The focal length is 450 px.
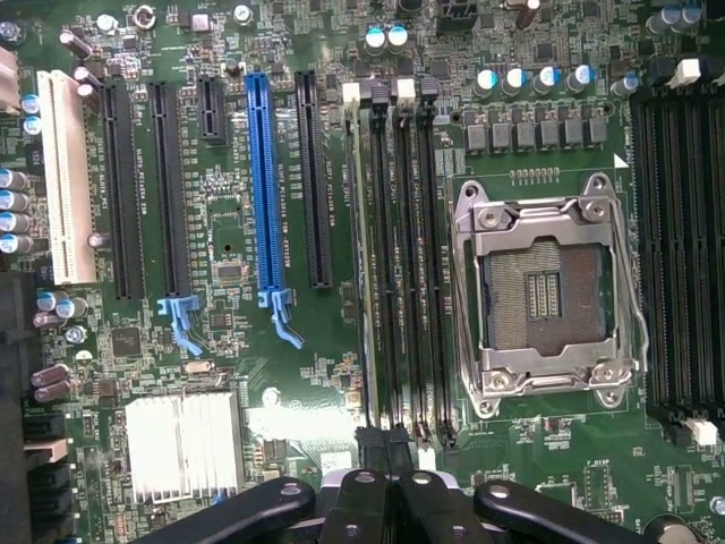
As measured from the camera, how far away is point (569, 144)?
190mm

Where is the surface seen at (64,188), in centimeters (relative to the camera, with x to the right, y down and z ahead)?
(-12.0, -3.6, 17.7)

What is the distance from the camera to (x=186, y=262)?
191 mm

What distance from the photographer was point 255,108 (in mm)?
183

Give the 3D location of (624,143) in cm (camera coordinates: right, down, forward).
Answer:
(11.6, -5.9, 19.4)

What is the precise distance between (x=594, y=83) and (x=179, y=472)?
9.61 inches

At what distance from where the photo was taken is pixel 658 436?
19.7cm

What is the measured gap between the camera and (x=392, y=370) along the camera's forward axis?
19.3 centimetres

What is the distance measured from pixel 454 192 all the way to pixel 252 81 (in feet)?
0.317

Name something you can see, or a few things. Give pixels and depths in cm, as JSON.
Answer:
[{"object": "green motherboard", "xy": [227, 227], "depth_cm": 19.3}]

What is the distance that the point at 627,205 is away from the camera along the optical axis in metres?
0.195

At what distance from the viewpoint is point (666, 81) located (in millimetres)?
181

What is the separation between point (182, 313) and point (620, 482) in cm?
20.5

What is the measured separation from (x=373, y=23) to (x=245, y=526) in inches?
7.61

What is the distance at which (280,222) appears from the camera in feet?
0.630
